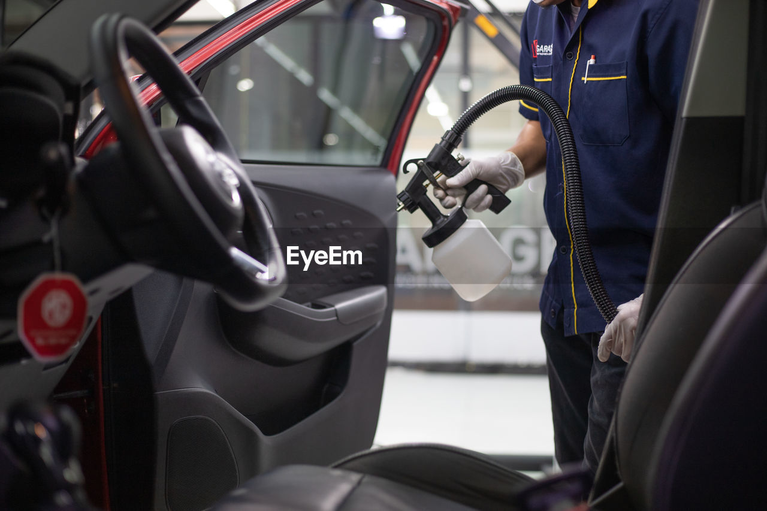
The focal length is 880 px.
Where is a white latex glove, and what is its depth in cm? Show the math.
Location: (484, 171)
Opposite edges: (438, 199), (522, 163)
Apparent span = √((522 − 438)² + (199 − 163)²) = 91 px
Actual span ≈ 18.6 cm
Distance from the camera = focal length × actual span / apparent span = 880 × 18.6 / 91 = 179.9 cm
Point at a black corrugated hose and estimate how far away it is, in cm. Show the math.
Location: (569, 177)
Opposite edges: (504, 87), (615, 316)
Apparent span = √((615 − 504)² + (316 − 87)²) = 254 px
Actual span ≈ 45.9 cm
Distance from the camera = focal length × actual span / apparent span = 880 × 45.9 / 254 = 159.0 cm
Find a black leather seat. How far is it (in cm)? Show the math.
Location: (386, 483)
Opposite edges: (216, 506), (531, 478)
Apparent span = √((531 − 216)² + (506 − 478)²) = 316 px
Actual span ≈ 46.5 cm
Distance from the camera = focal length × actual span / apparent span = 880 × 46.5 / 316 = 129.5 cm
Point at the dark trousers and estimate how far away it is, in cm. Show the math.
Location: (580, 394)
Opposite edges: (561, 317), (591, 472)
Apparent span = √((591 − 561)² + (472 − 317)²) = 158 px
Actual span ≈ 32.3 cm
Distance from the camera = focal length × actual span / apparent span = 880 × 32.3 / 158 = 179.9 cm
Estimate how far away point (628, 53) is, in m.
1.560
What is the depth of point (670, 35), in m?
1.528
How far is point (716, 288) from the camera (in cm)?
113.4
